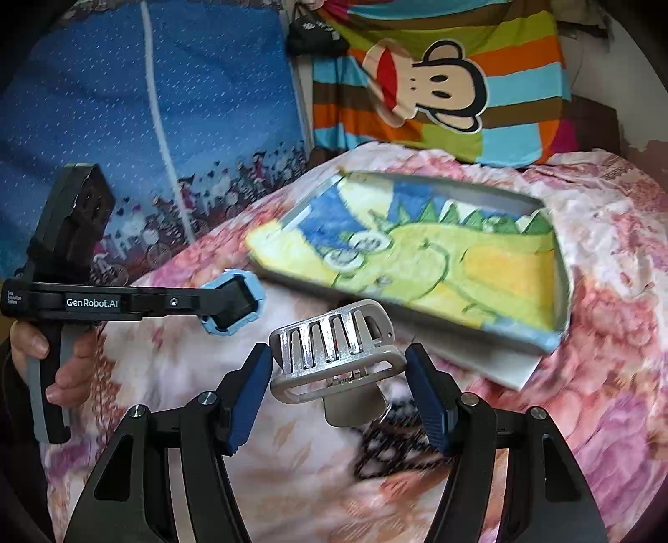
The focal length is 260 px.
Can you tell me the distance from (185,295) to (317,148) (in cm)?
141.5

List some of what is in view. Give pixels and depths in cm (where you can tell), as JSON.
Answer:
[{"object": "tray", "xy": [459, 184], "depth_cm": 33.6}, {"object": "pink floral blanket", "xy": [606, 334]}, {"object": "white sheet", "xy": [501, 368], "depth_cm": 17.2}]

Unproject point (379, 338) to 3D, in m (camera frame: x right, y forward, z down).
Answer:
(0.019, 0.110, 0.025)

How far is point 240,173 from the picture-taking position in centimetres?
94.9

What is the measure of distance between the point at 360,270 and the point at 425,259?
0.246 feet

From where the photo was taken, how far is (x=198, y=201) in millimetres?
835

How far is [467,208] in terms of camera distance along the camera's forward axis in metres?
0.329

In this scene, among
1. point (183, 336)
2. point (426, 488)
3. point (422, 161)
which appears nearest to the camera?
point (426, 488)

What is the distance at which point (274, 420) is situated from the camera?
0.556 feet

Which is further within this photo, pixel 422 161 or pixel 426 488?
pixel 422 161

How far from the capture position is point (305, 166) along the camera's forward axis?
1.324 m

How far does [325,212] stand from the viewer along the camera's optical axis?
1.265ft

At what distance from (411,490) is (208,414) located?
0.438 ft

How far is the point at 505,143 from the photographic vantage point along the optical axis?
0.836 metres

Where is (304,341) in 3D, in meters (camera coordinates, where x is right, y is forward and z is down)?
(-0.013, 0.108, 0.025)

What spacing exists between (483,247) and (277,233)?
0.872ft

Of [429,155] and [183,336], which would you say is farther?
[429,155]

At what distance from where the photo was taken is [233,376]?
8.8 cm
